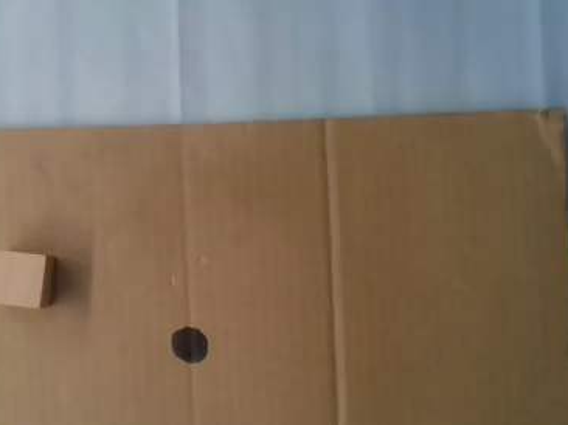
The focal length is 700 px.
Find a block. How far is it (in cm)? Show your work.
Position in the image: (19, 279)
Opposite edges: (18, 305), (24, 253)
Size in pixels = √((24 − 18)² + (305 − 253)²) = 52 px
Actual size ≈ 2.9 cm
Depth = focal length × actual size ÷ size in pixels = 700 × 2.9 ÷ 52 = 39.0 cm
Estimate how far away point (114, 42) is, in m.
0.420
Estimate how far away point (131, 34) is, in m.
0.420
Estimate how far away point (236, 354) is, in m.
0.414
